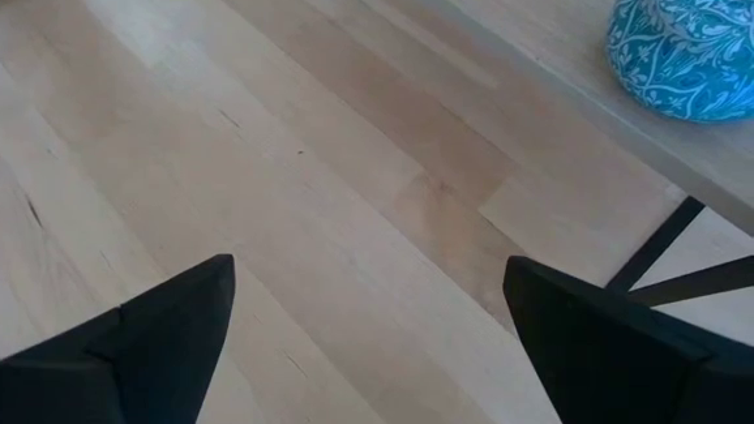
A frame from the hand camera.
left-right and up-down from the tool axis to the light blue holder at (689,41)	3.5 inches right, 2.2 inches up.
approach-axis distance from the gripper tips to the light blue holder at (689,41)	1.2 inches.
